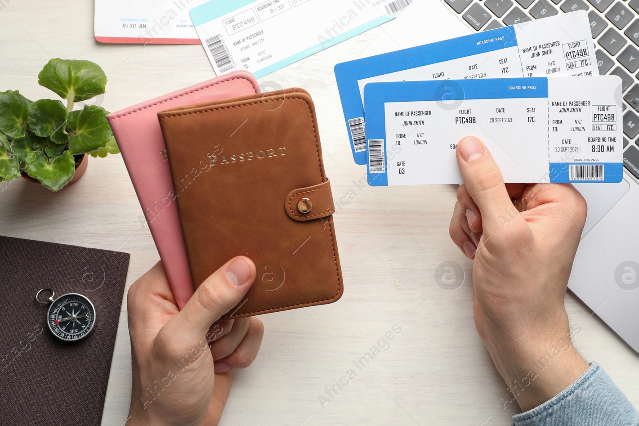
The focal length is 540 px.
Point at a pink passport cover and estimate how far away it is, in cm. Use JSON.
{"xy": [157, 168], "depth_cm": 35.9}
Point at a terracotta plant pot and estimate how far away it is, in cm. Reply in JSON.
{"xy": [75, 176], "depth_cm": 43.3}
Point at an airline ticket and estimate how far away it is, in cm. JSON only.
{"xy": [473, 62], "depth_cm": 39.0}
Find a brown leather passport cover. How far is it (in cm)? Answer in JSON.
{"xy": [257, 196], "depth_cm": 35.2}
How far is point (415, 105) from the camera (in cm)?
37.6
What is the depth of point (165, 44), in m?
0.448
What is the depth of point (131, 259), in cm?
43.8
